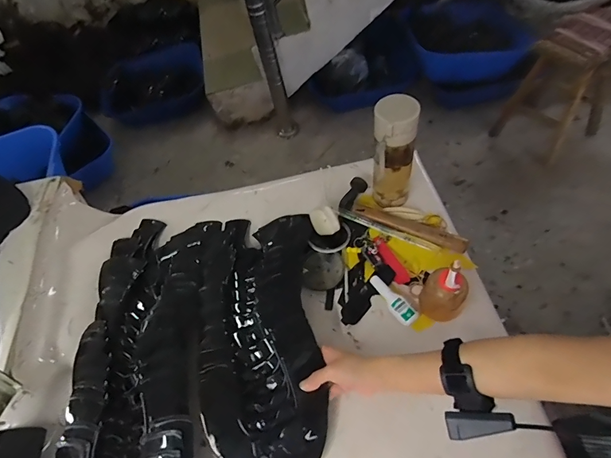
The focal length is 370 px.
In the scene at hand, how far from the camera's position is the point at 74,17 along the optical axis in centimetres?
220.7

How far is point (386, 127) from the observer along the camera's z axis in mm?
543

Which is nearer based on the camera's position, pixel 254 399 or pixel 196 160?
pixel 254 399

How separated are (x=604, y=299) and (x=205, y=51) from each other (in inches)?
77.08

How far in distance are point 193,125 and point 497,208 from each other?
56.67 inches

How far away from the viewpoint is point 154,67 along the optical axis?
2.017 meters

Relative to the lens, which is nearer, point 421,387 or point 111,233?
point 421,387

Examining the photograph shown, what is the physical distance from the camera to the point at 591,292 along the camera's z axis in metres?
1.195

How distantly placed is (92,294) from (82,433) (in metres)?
0.250

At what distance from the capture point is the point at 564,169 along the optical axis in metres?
1.355

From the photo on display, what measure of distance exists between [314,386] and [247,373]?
0.326 feet

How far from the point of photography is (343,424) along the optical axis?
518 millimetres

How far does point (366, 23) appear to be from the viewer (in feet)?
5.388

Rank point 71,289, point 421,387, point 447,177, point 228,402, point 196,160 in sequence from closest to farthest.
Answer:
point 421,387, point 228,402, point 71,289, point 447,177, point 196,160

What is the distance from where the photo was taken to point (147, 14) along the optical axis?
204.1 centimetres

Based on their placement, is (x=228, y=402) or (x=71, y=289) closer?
(x=228, y=402)

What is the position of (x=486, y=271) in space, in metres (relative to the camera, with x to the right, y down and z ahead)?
(0.629, 0.147, 1.271)

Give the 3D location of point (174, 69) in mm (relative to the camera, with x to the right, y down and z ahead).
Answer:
(-703, -855, 1977)

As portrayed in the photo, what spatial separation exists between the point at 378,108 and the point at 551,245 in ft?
3.593

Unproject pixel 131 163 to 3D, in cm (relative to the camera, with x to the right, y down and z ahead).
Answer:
(-83.2, -31.4, 175.3)

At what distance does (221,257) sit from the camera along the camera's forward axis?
657 mm

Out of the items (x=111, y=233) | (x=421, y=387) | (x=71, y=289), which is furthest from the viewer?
(x=111, y=233)

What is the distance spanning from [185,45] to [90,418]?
2095mm
